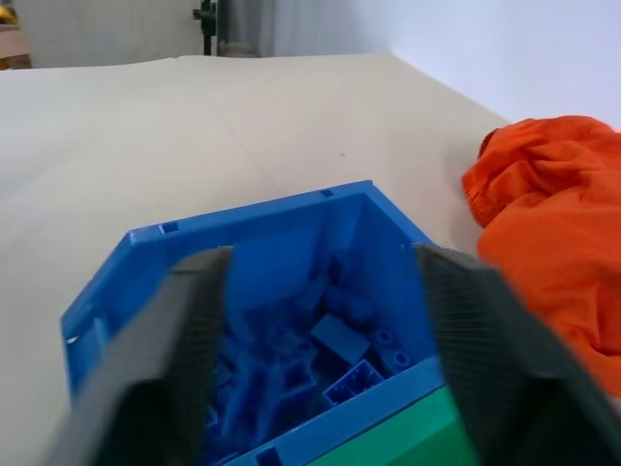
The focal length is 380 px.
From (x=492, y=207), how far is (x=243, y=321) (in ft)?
0.893

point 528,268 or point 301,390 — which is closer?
point 301,390

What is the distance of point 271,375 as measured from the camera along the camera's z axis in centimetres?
22.1

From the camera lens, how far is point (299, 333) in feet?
0.820

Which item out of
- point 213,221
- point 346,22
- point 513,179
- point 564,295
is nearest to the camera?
point 213,221

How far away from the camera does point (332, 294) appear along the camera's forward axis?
0.267 metres

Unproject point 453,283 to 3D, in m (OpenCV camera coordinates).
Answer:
(0.031, 0.011, 0.080)

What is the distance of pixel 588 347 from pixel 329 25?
0.905m

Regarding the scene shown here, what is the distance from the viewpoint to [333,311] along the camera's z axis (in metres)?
0.260

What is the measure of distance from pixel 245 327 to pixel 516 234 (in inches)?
8.28

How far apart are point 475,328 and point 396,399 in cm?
8.7

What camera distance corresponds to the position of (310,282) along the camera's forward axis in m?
0.263

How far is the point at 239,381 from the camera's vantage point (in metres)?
0.214

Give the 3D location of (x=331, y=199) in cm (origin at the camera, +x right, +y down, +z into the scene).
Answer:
(1.5, -1.9, 22.9)

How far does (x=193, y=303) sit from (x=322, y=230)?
6.81 inches

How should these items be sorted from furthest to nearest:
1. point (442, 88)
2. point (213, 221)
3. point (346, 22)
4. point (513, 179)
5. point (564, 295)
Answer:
point (346, 22) > point (442, 88) > point (513, 179) > point (564, 295) > point (213, 221)

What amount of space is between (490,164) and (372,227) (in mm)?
214

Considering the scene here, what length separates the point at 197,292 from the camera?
7.4 cm

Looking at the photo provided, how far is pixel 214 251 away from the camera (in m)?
0.097

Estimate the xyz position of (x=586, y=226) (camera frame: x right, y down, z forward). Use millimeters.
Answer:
(191, -4, 259)

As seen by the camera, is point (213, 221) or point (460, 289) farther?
point (213, 221)

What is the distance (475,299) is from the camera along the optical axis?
0.234ft
